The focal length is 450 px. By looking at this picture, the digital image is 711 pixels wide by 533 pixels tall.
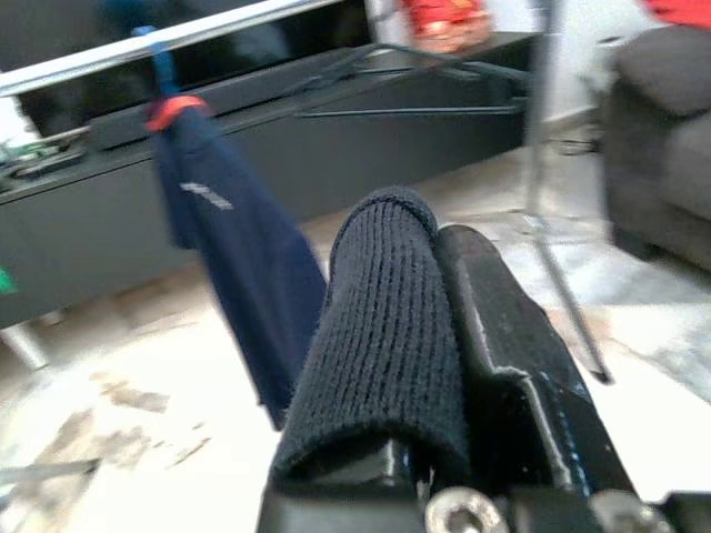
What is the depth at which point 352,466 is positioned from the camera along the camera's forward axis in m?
0.066

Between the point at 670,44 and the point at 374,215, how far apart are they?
1.086m

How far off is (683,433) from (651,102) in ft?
2.097

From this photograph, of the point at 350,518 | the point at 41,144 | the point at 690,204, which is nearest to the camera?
the point at 350,518

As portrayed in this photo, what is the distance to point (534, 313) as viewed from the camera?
2.79 inches

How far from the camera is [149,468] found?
1004mm

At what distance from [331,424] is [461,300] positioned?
0.027 meters

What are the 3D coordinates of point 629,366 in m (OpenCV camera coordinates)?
(0.567, 0.229, 0.926)

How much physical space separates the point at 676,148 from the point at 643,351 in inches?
16.62

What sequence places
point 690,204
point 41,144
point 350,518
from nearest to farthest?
point 350,518
point 690,204
point 41,144

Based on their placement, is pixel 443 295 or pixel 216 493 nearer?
pixel 443 295

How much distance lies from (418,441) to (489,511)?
0.53 inches

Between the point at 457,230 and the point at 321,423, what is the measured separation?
44 millimetres

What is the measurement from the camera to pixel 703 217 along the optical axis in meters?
0.867

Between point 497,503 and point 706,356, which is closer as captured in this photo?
point 497,503

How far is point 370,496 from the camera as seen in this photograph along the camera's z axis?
56 millimetres

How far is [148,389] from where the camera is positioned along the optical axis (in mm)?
1217

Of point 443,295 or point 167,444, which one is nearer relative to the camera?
point 443,295

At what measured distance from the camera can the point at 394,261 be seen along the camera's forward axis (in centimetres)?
6.8

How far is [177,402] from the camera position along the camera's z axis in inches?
45.33

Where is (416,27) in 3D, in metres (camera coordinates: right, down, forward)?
(0.174, -0.685, 1.325)

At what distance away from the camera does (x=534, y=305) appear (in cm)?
7.3

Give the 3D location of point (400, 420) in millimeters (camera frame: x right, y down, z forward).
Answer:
(6, 24, 66)
